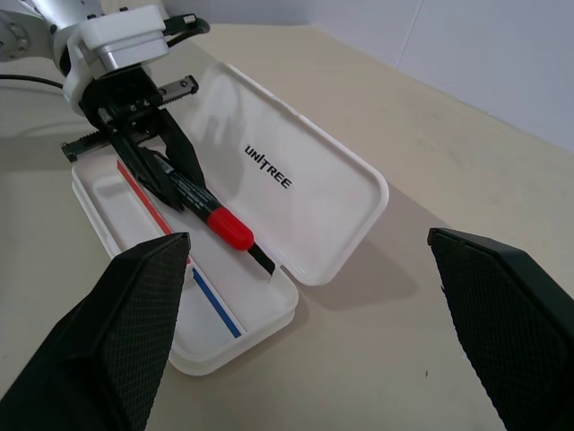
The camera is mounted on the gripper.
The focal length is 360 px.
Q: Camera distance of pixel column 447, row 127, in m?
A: 0.572 m.
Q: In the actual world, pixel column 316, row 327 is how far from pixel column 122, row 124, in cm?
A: 19.5 cm.
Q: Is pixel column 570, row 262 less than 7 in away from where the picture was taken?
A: No.
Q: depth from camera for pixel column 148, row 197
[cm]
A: 29.0 cm.
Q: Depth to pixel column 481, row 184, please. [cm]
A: 44.6 cm.
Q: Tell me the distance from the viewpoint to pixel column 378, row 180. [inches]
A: 8.8 in.
